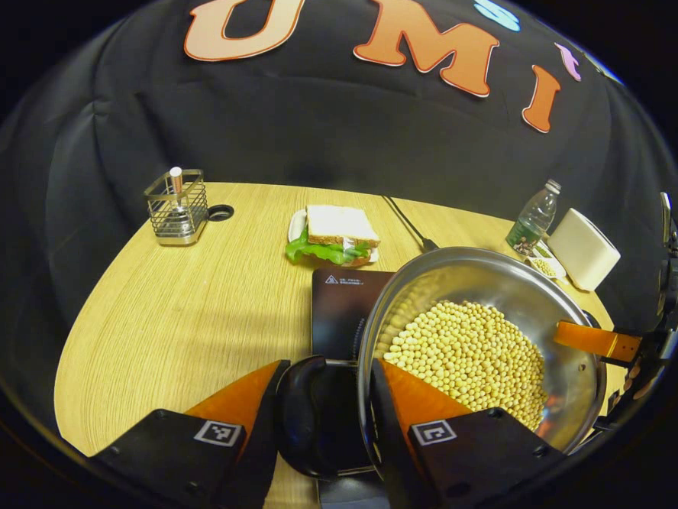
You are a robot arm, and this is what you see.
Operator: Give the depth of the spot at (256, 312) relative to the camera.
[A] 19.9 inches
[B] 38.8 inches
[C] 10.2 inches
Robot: [C]
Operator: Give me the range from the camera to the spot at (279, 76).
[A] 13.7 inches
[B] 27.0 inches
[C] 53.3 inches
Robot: [A]
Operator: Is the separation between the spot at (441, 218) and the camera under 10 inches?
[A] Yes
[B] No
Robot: [B]
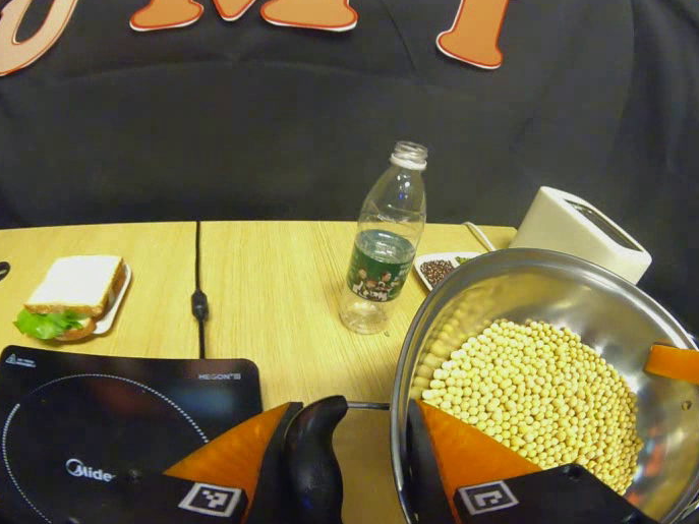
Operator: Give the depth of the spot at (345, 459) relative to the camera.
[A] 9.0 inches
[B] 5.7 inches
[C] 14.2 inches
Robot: [A]
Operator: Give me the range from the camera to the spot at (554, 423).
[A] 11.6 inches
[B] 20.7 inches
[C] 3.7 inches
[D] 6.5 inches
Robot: [D]
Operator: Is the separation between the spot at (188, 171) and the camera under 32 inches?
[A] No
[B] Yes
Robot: [B]
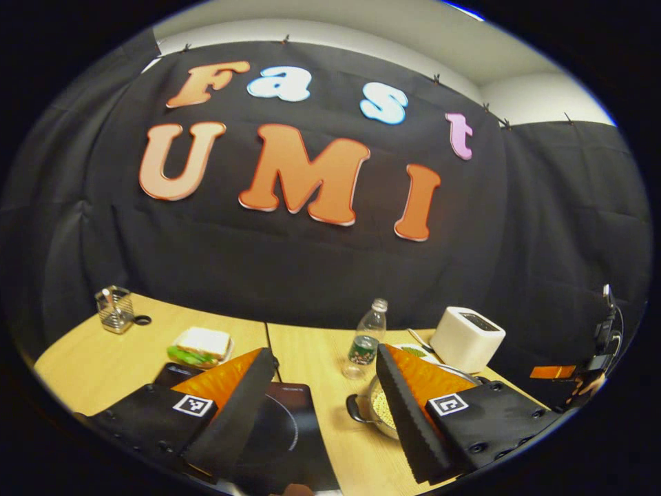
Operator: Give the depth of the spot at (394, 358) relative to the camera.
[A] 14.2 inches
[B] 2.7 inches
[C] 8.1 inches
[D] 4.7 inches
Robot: [D]
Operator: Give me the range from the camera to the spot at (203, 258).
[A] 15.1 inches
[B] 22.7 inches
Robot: [B]
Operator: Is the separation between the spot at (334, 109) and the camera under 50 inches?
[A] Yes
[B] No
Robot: [A]
